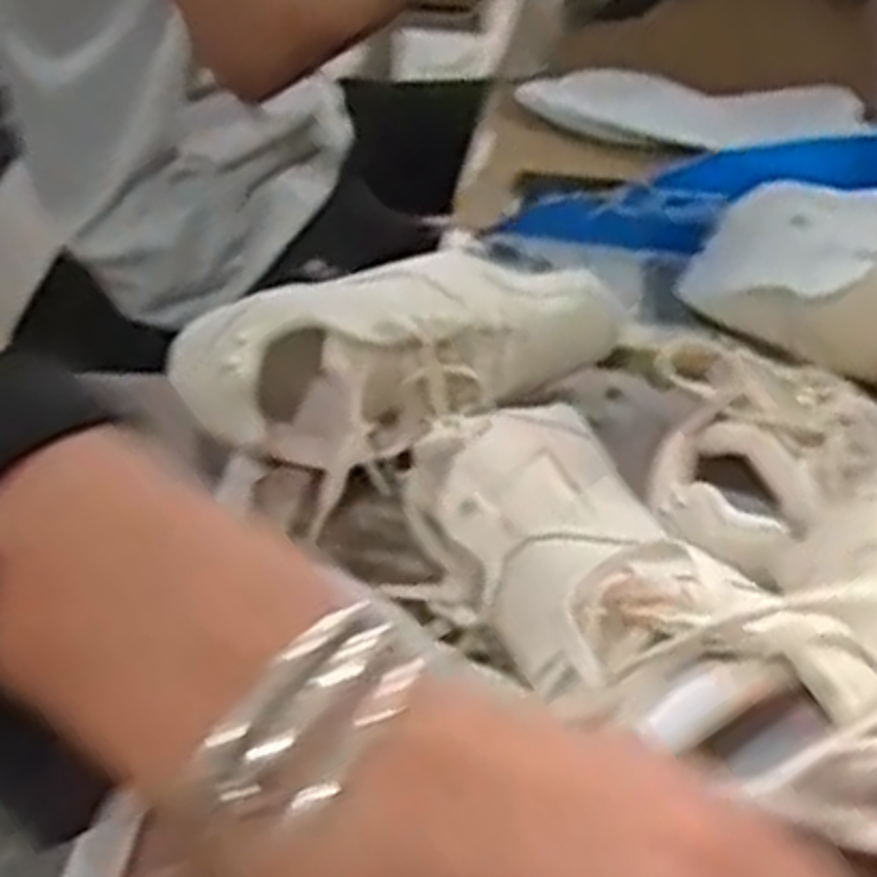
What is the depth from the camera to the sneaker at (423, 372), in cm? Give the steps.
Edges: (255, 460), (576, 269)
Actual size across the view ≈ 21.0 cm
Apparent size = √((576 − 255)² + (460 − 269)²) = 374 px
Focal length ≈ 1450 px
Depth = focal length × actual size / apparent size = 1450 × 21.0 / 374 = 81.4 cm
